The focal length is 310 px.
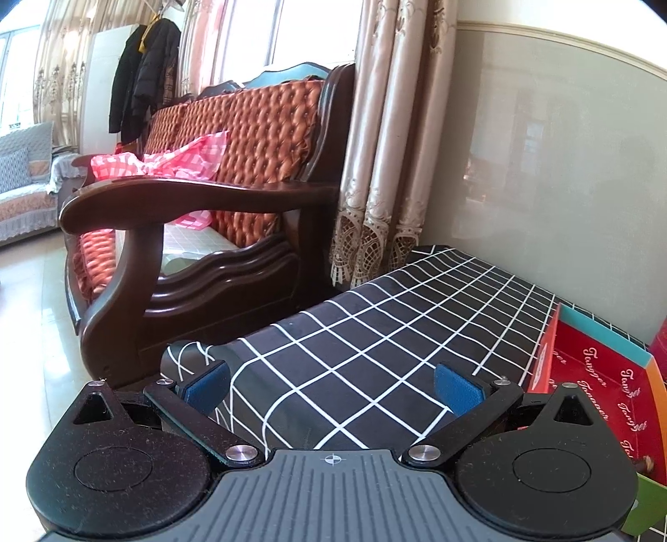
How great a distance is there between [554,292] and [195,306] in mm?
698

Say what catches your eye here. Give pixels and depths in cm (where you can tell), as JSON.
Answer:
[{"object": "wooden sofa", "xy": [209, 200], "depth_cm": 45.6}, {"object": "box", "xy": [600, 384]}, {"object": "beige curtain", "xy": [375, 167], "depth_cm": 55.2}]

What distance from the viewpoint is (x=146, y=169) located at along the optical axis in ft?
2.910

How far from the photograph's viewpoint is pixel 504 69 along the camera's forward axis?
450 mm

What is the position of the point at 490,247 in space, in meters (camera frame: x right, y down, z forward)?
(0.326, -0.083, 0.583)

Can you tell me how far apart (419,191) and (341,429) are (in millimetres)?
511

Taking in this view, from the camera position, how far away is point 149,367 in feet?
1.667

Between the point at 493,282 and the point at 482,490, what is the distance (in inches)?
19.65

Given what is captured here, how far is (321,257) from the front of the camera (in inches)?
28.77

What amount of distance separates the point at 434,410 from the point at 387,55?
601 millimetres

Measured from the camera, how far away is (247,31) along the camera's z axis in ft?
3.516

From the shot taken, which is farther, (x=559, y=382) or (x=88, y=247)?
(x=88, y=247)

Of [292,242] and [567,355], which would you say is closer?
[567,355]

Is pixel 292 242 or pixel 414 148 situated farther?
pixel 292 242

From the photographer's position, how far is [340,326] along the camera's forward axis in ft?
1.001

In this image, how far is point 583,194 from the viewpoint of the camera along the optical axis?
0.421 metres

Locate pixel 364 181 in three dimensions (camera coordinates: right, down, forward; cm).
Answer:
(6.2, -20.5, 57.6)

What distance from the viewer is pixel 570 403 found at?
2.87 inches
